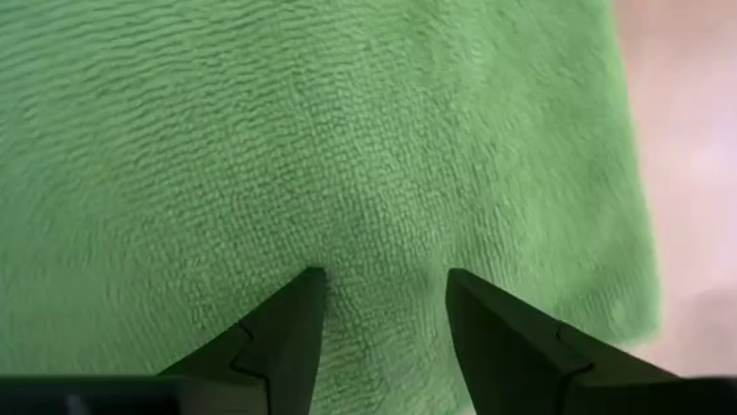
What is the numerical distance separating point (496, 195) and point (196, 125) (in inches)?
3.05

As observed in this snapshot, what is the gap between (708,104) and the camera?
14.1cm

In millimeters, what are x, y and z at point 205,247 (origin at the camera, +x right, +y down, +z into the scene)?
(-37, 9, 96)

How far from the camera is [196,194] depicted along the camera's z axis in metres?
0.09

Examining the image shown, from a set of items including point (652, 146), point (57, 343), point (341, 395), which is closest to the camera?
point (57, 343)

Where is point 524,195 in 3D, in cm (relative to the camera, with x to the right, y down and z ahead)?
(4.3, -0.3, 12.0)

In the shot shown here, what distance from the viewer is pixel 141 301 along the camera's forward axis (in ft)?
0.31

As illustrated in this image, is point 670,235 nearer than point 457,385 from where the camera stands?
No

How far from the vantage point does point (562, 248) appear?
12.8 centimetres

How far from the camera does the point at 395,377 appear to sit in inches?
4.54

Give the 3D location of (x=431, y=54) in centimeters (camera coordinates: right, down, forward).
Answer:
(1.5, -3.8, 10.7)

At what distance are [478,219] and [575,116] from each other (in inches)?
1.66

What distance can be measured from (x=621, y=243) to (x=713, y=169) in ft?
0.14

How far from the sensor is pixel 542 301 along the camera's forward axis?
0.420 ft

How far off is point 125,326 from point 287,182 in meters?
0.05

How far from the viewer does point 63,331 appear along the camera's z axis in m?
0.09

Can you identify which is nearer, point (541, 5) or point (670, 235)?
point (541, 5)

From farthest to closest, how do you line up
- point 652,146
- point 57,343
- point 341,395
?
point 652,146 > point 341,395 > point 57,343

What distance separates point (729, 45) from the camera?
0.459 feet

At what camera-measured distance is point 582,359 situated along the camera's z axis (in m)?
0.06

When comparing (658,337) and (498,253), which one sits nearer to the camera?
(498,253)

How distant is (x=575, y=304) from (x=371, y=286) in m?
0.07
